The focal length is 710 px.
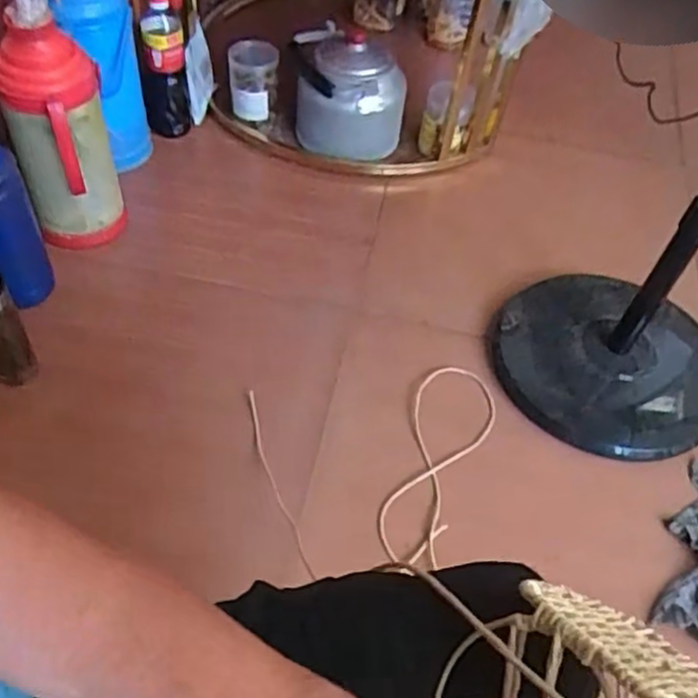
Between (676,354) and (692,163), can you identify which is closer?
(676,354)

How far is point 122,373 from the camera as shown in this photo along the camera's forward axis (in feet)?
3.608

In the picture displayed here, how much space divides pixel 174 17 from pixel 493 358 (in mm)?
789

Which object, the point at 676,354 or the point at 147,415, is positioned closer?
the point at 147,415

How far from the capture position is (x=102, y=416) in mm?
1029

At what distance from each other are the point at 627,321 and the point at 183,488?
0.722m

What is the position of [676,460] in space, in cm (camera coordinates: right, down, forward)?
(48.4, 16.9, 106.9)

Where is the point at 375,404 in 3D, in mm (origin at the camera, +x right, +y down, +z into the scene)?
(39, 88, 1086)

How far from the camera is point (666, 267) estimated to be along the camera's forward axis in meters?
1.037

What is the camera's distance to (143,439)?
1003 millimetres

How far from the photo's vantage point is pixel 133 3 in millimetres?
1232

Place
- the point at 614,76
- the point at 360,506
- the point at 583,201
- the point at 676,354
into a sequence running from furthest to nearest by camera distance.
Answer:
the point at 583,201, the point at 614,76, the point at 676,354, the point at 360,506

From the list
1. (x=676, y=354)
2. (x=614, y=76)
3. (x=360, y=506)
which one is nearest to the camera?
(x=360, y=506)

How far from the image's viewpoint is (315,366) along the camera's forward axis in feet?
3.664

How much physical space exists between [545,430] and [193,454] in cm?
52.8

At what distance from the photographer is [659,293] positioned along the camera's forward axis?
1074 mm

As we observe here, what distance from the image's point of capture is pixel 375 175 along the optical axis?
4.673 ft

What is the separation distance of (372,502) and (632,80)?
0.889 m

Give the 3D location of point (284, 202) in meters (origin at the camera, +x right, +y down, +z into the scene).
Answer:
(-0.125, -0.270, 1.349)

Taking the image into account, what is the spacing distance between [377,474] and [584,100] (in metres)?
0.882

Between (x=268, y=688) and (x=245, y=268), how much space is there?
3.190 feet

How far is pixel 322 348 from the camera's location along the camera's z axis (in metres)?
1.135

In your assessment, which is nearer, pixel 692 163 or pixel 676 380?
pixel 676 380
